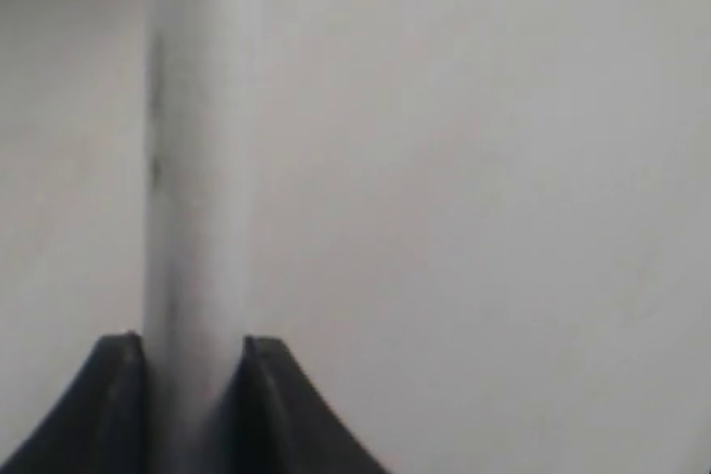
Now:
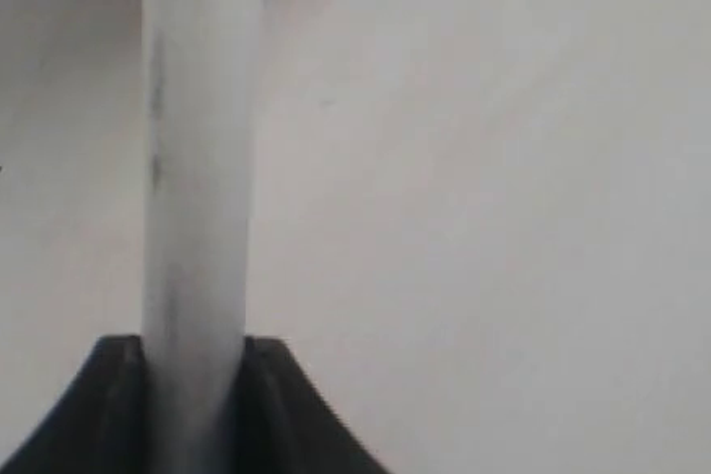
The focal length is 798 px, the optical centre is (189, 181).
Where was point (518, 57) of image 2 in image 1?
[425, 5]
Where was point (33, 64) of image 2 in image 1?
out of view
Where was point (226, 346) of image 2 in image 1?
moved
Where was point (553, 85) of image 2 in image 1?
[455, 31]
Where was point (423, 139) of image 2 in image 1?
[341, 70]
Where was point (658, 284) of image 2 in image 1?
[542, 214]
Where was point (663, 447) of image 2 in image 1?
[546, 364]
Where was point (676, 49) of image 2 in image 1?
[561, 8]
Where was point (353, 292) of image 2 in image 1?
[275, 204]
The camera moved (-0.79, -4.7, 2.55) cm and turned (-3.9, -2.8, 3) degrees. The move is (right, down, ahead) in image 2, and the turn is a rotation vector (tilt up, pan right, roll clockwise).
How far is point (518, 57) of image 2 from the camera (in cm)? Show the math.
Match in image 1: (425, 5)
Lens distortion: small
With the camera's turn undone = (425, 5) rotated by (3.9, 2.8, -3) degrees = (461, -70)
Shift in y = -70 − 57 = -127 px
Pixels from centre = -70 − 181 = -251 px
Depth = (focal length × move down − pixels from centre × move ahead) / shift = (798 × (-4.7) − (-251) × 2.55) / (-127) = (-3750.6 − (-640.05)) / (-127) = -3110.55 / (-127) = 24.5 cm
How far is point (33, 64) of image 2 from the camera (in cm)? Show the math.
Match in image 1: out of view, so can't triangulate
Depth by eye ≈ 23.5 cm
